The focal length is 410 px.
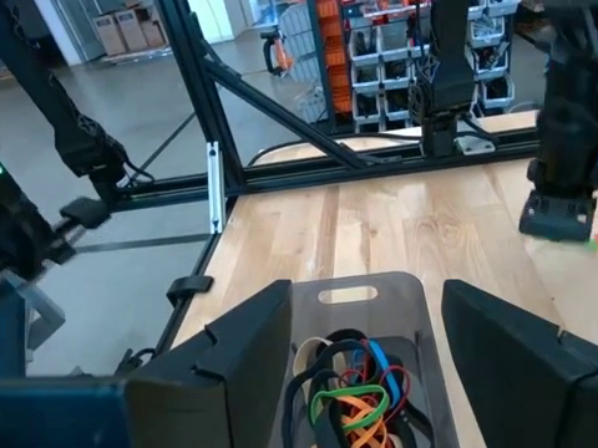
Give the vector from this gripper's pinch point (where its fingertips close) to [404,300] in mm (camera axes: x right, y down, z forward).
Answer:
(83, 54, 271)

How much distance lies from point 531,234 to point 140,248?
7.132 feet

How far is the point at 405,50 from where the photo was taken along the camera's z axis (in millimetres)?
2004

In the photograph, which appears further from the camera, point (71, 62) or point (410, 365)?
point (71, 62)

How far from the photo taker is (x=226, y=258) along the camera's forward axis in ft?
1.924

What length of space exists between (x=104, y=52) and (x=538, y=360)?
6876 millimetres

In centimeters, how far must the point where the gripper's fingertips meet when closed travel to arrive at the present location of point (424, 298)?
25.8

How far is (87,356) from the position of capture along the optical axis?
163.7 centimetres

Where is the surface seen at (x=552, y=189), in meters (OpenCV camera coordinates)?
(0.241, -0.033, 0.364)

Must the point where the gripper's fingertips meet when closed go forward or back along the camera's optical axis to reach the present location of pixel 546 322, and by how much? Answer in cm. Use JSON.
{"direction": "back", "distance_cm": 3.3}

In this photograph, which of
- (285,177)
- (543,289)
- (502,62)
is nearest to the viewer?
(543,289)

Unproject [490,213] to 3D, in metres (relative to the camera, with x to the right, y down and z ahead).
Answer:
(0.262, -0.014, 0.531)

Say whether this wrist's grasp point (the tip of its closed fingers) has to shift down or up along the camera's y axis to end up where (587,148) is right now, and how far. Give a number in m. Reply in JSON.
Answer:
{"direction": "up", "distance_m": 0.083}

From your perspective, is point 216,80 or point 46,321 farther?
point 46,321

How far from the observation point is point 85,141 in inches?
26.94

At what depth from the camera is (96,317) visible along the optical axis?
6.002 feet

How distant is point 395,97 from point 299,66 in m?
0.794

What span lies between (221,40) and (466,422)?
5.839 m

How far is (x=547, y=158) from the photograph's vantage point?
1.156 feet

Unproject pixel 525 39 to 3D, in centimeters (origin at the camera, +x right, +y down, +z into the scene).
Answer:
(208.8, -170.9, 354.7)

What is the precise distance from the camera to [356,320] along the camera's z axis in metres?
0.408

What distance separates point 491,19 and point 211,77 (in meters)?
1.776

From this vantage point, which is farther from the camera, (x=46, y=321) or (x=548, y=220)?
(x=46, y=321)

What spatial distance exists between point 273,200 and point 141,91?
15.321 feet

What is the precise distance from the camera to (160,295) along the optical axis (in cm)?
185.6

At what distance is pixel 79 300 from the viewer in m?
1.965

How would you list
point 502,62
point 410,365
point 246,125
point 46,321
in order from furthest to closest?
point 246,125, point 502,62, point 46,321, point 410,365
